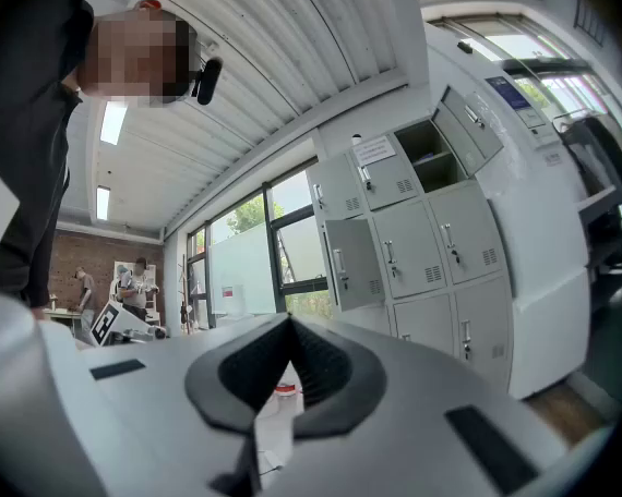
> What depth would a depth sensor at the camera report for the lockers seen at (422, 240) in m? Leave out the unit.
0.72
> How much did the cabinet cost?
Can't tell from the photo
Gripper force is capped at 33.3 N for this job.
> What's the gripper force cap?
33.3 N
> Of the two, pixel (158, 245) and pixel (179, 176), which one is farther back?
pixel (158, 245)
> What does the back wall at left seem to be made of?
Brick
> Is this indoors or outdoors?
Indoors, in a large room
